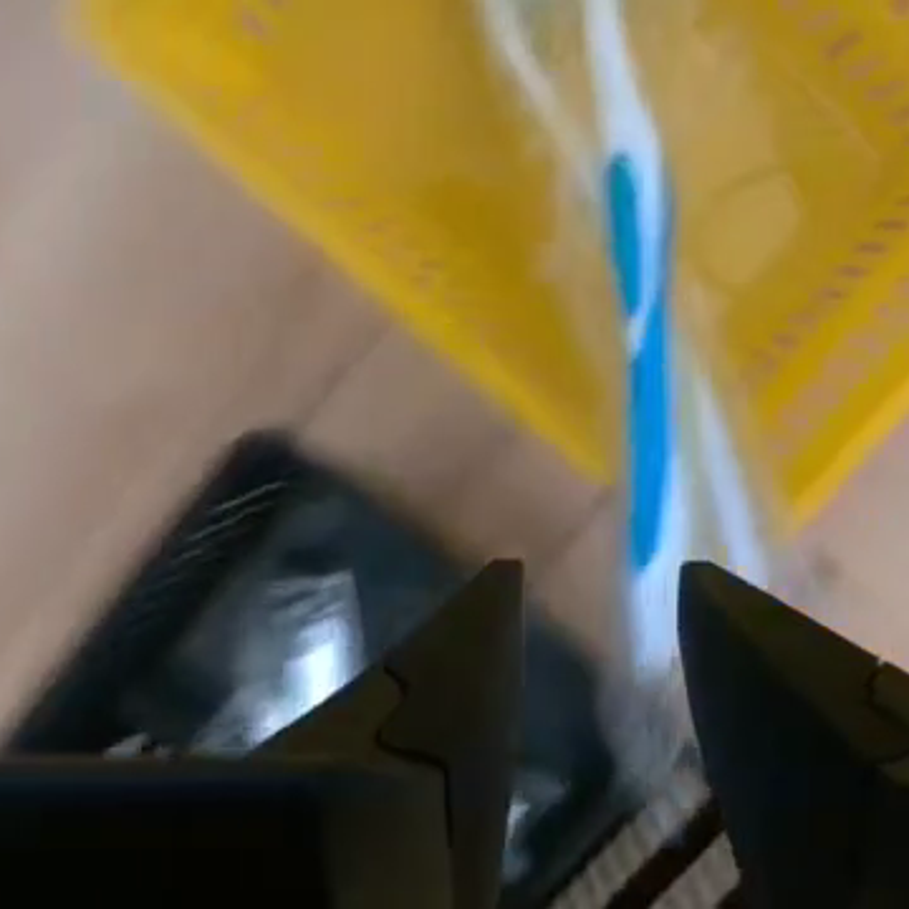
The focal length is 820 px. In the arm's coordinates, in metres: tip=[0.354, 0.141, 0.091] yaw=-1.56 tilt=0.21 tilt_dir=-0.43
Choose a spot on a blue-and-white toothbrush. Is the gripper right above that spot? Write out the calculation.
Blue-and-white toothbrush: pixel (640, 301)
Spot straight below the gripper: (539, 474)
Error right in the image ~ 0.012 m
Error up in the image ~ 0.041 m
Image right, in the arm's axes = (cos(yaw), sin(yaw)) = (cos(-1.56), sin(-1.56)) = (0.011, -1.000)
Image up, in the arm's axes = (-sin(yaw), cos(yaw)) = (1.000, 0.011)
Move = error right * image right + error up * image up = 0.012 * (0.011, -1.000) + 0.041 * (1.000, 0.011) = (0.041, -0.012) m
Target = tip + move = (0.354, 0.141) + (0.041, -0.012) = (0.395, 0.129) m
Distance to move = sqrt(0.041**2 + (-0.012)**2) = 0.043 m
Lined up (within 0.02 m)? 0.043 >= 0.02, so no
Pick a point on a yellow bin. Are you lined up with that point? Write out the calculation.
Yellow bin: pixel (905, 228)
Spot straight below the gripper: (539, 474)
Error right in the image ~ 0.076 m
Error up in the image ~ 0.057 m
Image right, in the arm's axes = (cos(yaw), sin(yaw)) = (cos(-1.56), sin(-1.56)) = (0.011, -1.000)
Image up, in the arm's axes = (-sin(yaw), cos(yaw)) = (1.000, 0.011)
Move = error right * image right + error up * image up = 0.076 * (0.011, -1.000) + 0.057 * (1.000, 0.011) = (0.058, -0.075) m
Target = tip + move = (0.354, 0.141) + (0.058, -0.075) = (0.412, 0.066) m
Distance to move = sqrt(0.058**2 + (-0.075)**2) = 0.095 m
Lined up (within 0.02 m)? 0.095 >= 0.02, so no
